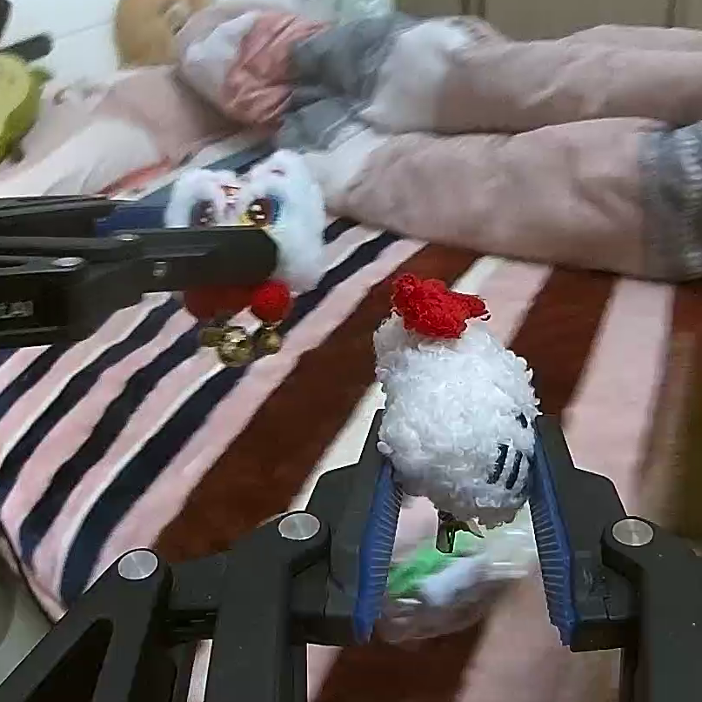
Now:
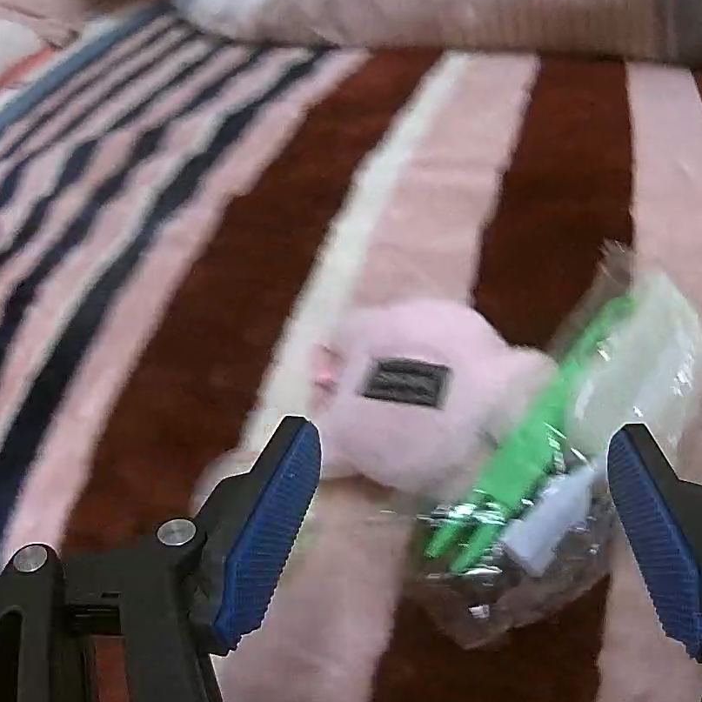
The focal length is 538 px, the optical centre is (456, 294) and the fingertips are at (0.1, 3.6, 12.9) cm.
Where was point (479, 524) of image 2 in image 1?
[407, 569]
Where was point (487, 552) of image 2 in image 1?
[411, 589]
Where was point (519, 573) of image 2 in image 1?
[427, 603]
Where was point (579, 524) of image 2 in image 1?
[467, 586]
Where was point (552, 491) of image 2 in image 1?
[454, 564]
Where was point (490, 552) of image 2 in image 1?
[412, 589]
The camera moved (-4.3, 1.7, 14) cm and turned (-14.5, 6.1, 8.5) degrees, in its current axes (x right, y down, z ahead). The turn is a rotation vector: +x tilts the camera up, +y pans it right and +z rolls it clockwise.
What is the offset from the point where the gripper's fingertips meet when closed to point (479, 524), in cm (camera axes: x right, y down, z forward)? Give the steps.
Match in image 1: (407, 569)
Lens distortion: too large to triangulate
Estimated depth ≈ 14.6 cm
Right of the camera ≈ 0.7 cm
Down from the camera ≈ 6.7 cm
From the fingertips = (right, down, depth) − fingertips = (0.7, 6.7, 14.6) − (0.1, 3.6, 12.9) = (0.6, 3.1, 1.7) cm
Between the fingers? no
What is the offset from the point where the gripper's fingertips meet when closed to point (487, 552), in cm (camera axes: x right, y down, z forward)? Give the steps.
Match in image 1: (411, 589)
Lens distortion: too large to triangulate
Estimated depth ≈ 14.1 cm
Right of the camera ≈ 0.9 cm
Down from the camera ≈ 7.4 cm
From the fingertips = (right, down, depth) − fingertips = (0.9, 7.4, 14.1) − (0.1, 3.6, 12.9) = (0.8, 3.8, 1.2) cm
Between the fingers? no
